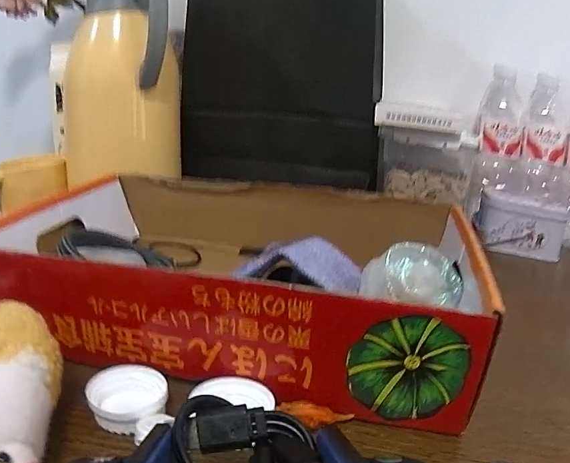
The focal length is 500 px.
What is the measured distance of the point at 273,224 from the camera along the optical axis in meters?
0.461

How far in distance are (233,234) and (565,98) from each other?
0.493 m

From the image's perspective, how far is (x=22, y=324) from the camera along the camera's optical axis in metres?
0.208

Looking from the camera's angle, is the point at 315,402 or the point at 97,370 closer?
the point at 315,402

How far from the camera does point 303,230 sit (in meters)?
0.455

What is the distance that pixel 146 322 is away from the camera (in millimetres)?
248

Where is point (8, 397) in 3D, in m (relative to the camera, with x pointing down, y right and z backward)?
(0.064, -0.113, -0.171)

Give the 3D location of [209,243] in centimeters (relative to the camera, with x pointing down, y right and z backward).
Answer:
(1.1, -7.4, -47.9)

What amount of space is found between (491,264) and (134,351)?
0.390 meters

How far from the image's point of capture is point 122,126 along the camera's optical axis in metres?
0.515

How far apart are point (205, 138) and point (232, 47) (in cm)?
12.7

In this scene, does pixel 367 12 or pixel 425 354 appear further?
pixel 367 12

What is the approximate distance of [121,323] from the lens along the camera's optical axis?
9.95 inches

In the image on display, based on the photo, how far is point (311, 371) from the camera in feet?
0.773

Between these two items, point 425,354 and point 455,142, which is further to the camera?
point 455,142

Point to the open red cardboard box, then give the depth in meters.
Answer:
(179, 318), 0.242 meters

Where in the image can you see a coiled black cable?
(239, 441)

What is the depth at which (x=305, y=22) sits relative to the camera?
57.2 cm

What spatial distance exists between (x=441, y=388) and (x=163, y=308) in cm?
14.4

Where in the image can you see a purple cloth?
[306,254]
